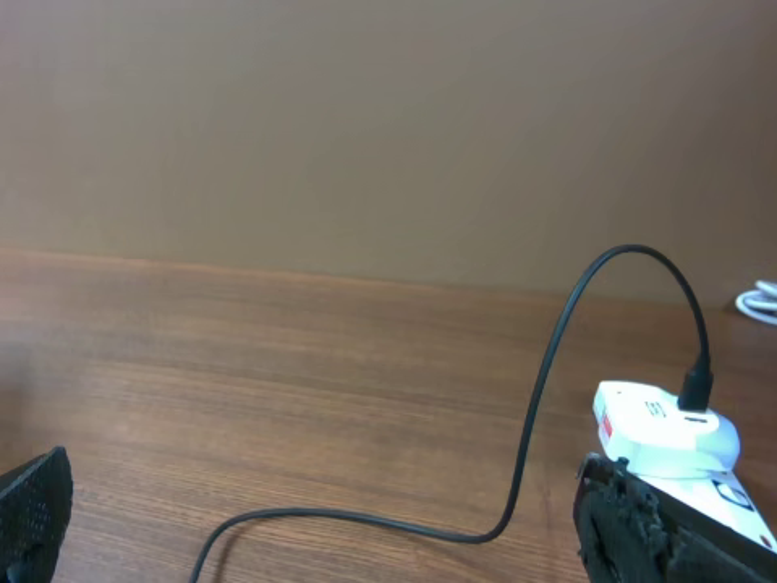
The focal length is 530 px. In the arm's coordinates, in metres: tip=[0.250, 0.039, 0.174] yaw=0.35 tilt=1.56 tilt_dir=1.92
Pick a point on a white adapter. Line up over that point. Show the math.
White adapter: at (677, 444)
Spot straight below the gripper: below the image
Gap right in the image ≈ 0.204 m
Gap up in the image ≈ 0.164 m
Image right, in the arm's axes = (cos(yaw), sin(yaw)) = (cos(0.35), sin(0.35)) = (0.939, 0.343)
Image up, in the arm's axes = (-sin(yaw), cos(yaw)) = (-0.343, 0.939)
Move = gap right · image right + gap up · image up = 0.204 · (0.939, 0.343) + 0.164 · (-0.343, 0.939) = (0.135, 0.224) m
Goal = tip + move = (0.250, 0.039) + (0.135, 0.224) = (0.385, 0.263) m
Length of the move = √(0.135² + 0.224²) = 0.262 m
Lined up already (within 0.02 m)? 0.262 ≥ 0.02, so no
